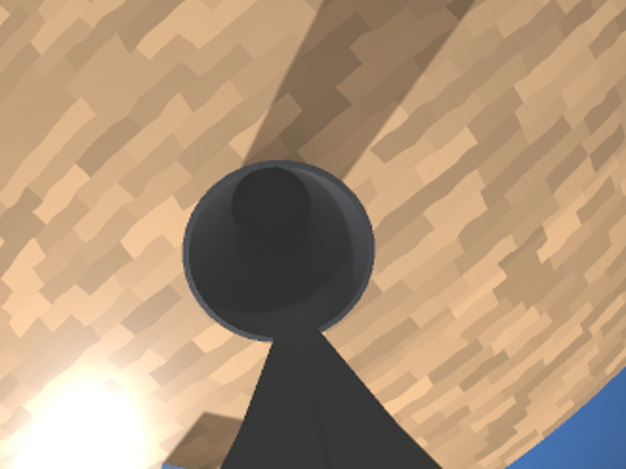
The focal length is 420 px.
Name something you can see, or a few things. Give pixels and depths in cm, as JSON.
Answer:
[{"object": "cup", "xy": [277, 248], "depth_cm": 28.9}]

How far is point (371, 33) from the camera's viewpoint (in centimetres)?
26.9

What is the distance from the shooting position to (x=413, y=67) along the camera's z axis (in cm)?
27.9

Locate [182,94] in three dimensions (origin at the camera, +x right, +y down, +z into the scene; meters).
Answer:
(-0.086, -0.095, 0.263)

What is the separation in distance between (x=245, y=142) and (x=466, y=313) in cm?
22.8

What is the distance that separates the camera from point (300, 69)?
27.0 cm

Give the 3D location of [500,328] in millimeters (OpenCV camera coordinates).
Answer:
(171, 84, 351)

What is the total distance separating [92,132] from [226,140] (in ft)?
0.316

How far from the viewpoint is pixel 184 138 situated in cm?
27.2

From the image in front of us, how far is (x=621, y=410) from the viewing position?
1.370 m

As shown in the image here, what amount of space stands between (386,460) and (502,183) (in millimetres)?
298

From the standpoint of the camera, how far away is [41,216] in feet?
0.890

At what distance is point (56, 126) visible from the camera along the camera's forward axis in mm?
255

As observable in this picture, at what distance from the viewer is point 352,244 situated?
21.3 cm
